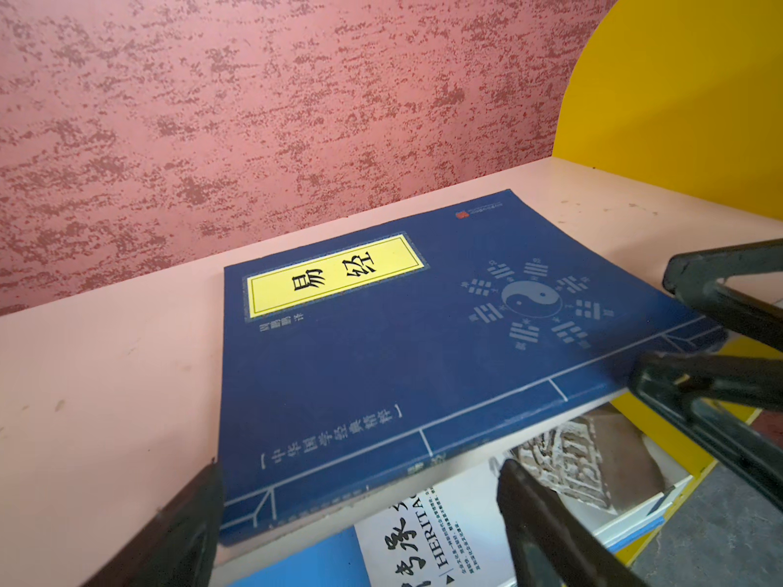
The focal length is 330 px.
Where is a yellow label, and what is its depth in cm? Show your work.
Position in the image: (335, 275)
Edges: (248, 298), (414, 251)
Size in pixels = √((414 − 248)² + (298 − 251)²) = 173 px
Real size ≈ 9.2 cm
Distance from the camera = focal length × real size ÷ size in pixels = 330 × 9.2 ÷ 173 = 17.5 cm
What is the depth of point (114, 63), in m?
0.242
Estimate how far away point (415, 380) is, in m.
0.121
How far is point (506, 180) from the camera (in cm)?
28.1
